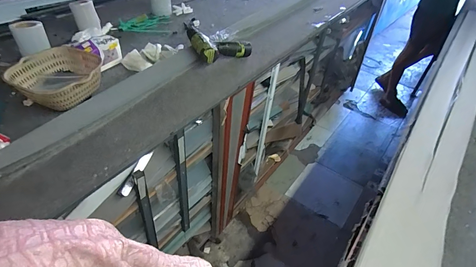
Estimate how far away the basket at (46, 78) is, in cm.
69.9
